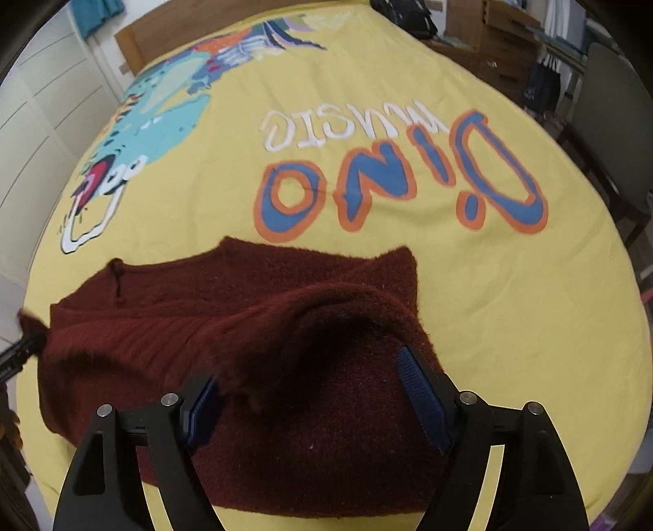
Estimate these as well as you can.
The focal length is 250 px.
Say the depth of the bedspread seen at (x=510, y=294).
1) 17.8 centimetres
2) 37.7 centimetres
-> 1
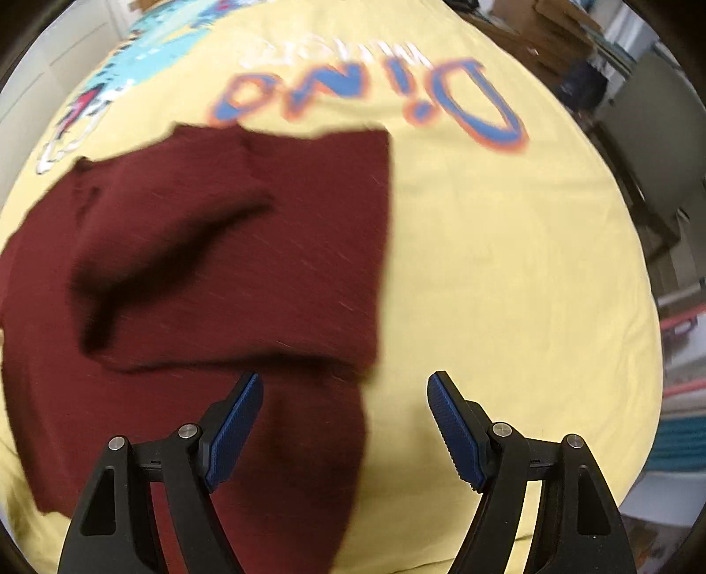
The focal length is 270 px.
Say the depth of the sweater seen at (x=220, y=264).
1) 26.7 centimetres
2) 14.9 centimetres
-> 2
